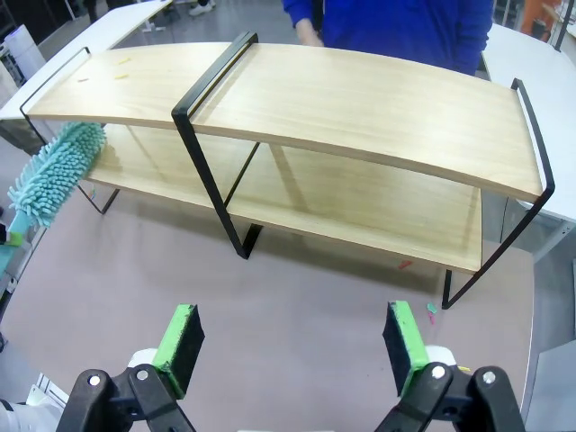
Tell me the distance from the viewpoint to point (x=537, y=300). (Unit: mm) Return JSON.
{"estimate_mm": 1303}
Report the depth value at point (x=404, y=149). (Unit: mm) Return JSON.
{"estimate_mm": 301}
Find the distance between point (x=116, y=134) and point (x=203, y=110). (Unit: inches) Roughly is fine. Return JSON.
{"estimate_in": 16}
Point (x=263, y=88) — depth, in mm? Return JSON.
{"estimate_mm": 371}
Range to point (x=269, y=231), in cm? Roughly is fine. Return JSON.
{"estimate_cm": 66}
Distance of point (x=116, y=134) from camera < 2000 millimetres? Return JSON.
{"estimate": true}
